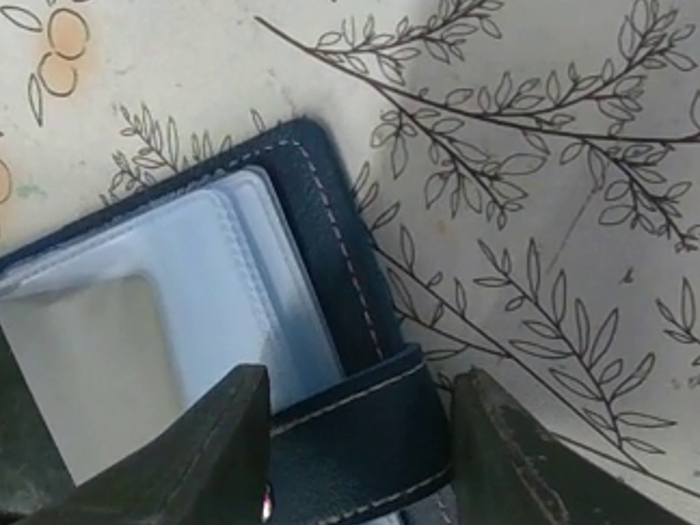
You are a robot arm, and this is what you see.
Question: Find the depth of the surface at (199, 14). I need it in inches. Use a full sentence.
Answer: From the look of it, the surface at (199, 14) is 6.3 inches from the camera.

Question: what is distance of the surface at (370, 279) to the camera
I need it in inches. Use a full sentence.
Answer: The distance from the camera to the surface at (370, 279) is 6.0 inches.

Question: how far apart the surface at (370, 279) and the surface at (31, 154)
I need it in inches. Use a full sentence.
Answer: The surface at (370, 279) and the surface at (31, 154) sit about 3.0 inches from each other.

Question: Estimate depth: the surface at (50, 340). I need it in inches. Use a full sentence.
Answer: The estimated depth of the surface at (50, 340) from the camera is 6.8 inches.

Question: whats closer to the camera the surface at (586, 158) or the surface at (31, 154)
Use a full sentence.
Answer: Comparing the surface at (586, 158) and the surface at (31, 154), the smaller distance from the camera belongs to the surface at (586, 158).

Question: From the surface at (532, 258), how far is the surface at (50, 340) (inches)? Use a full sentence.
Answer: The actual distance between the surface at (532, 258) and the surface at (50, 340) is close to 3.5 inches.

